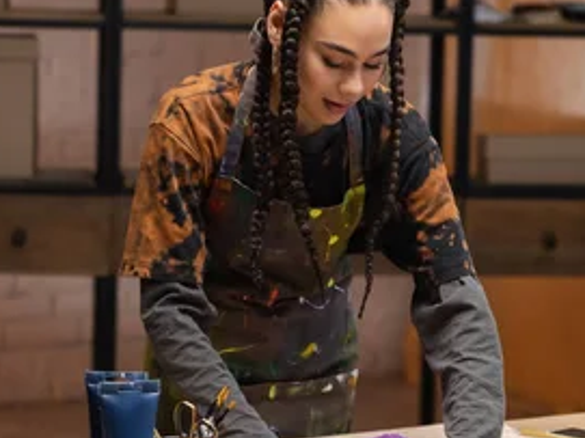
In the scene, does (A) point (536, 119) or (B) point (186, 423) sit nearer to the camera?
(B) point (186, 423)

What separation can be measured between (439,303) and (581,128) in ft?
17.1

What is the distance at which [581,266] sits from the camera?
295 inches

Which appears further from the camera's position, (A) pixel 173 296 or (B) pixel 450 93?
(B) pixel 450 93

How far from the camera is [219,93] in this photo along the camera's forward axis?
13.2 feet

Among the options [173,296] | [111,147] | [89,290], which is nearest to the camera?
[173,296]

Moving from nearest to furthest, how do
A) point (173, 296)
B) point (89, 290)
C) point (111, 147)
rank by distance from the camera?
point (173, 296) → point (111, 147) → point (89, 290)

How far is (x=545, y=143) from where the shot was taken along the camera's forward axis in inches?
298

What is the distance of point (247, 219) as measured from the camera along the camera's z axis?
13.4 ft

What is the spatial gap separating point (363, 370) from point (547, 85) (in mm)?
1243

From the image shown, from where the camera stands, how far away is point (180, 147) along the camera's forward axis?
3.93m

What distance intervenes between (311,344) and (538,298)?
18.3ft

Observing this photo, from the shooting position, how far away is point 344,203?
4184mm

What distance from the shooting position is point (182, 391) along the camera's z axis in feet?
13.1

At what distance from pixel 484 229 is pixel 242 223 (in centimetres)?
335

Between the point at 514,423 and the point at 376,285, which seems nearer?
the point at 514,423

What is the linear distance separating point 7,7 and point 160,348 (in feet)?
11.8

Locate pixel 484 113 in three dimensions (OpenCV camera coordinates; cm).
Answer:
(61, -34, 1018)

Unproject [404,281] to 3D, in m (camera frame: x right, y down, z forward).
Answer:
(0.36, 0.20, 10.15)

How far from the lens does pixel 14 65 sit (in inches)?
286

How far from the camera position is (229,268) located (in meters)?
4.19

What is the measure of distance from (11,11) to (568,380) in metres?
2.87

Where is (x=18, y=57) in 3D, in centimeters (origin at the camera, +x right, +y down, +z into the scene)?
(-62, -37, 727)
